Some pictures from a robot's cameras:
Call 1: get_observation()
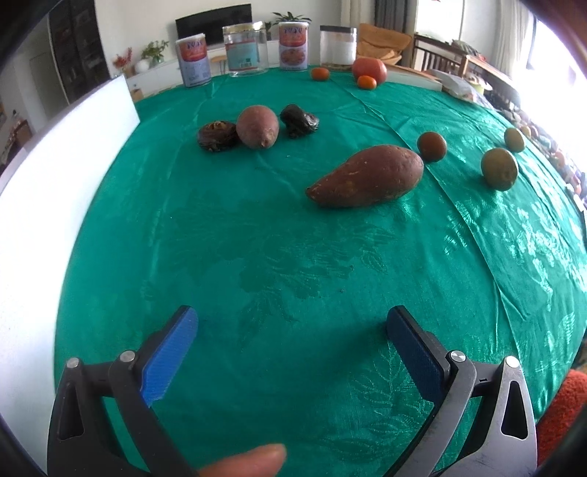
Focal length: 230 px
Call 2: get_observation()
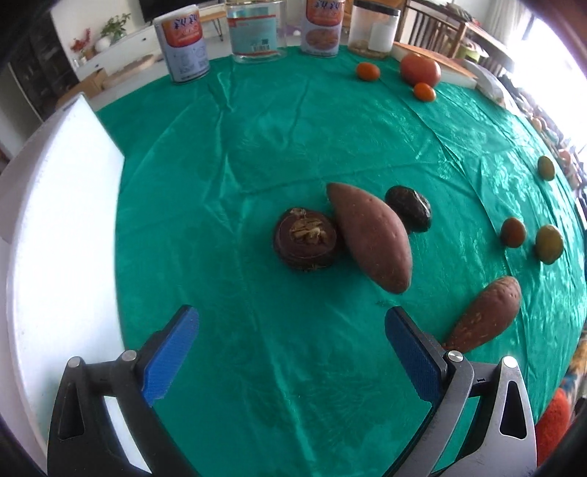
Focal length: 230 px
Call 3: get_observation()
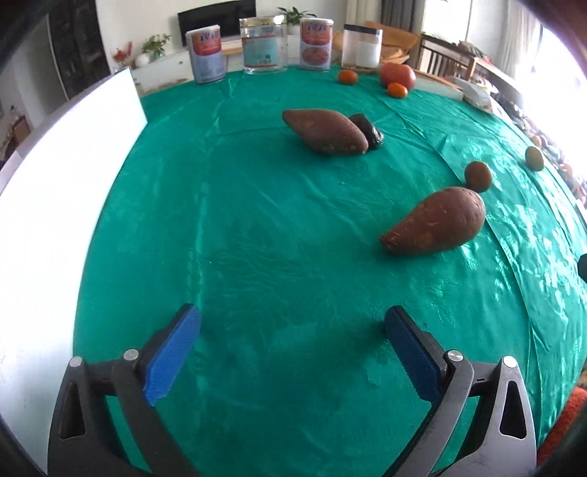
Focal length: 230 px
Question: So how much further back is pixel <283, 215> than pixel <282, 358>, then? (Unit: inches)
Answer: approx. 1.9 in

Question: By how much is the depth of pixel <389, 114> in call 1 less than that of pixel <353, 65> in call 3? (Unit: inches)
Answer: 4.2 in

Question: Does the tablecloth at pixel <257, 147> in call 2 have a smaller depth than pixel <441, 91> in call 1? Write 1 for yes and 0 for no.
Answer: 1

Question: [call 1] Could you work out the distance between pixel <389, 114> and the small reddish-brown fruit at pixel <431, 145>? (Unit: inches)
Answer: approx. 4.3 in

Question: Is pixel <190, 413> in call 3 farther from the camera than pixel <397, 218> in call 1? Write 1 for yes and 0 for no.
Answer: 0

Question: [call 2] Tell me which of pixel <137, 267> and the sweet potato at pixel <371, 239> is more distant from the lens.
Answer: pixel <137, 267>

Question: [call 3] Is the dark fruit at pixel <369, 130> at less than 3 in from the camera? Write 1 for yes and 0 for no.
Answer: 0

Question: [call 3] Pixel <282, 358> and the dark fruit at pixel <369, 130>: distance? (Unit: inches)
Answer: approx. 7.2 in

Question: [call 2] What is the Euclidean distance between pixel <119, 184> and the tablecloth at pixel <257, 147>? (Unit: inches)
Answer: approx. 5.7 in

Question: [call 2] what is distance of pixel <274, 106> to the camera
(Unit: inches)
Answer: approx. 8.4 in

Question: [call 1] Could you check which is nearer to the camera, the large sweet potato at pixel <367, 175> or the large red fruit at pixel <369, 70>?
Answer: the large sweet potato

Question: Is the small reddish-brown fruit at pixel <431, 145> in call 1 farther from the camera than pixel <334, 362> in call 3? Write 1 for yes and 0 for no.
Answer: 1

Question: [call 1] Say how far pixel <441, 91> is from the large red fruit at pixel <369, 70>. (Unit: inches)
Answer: approx. 10.3 in

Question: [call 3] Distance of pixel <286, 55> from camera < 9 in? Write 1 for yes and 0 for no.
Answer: 0

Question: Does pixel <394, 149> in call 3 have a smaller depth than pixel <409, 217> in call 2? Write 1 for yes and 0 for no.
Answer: 0

